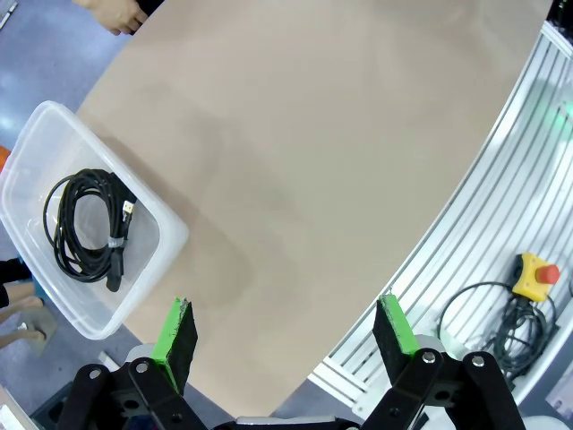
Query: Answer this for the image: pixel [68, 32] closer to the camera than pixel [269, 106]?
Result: no
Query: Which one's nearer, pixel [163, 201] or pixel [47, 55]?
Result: pixel [163, 201]
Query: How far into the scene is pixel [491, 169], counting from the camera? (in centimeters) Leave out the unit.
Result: 55.7
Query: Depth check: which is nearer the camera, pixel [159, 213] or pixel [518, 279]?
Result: pixel [159, 213]
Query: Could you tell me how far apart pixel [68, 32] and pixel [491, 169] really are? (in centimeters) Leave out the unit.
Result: 232.9
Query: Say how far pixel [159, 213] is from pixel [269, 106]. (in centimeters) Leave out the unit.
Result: 22.4
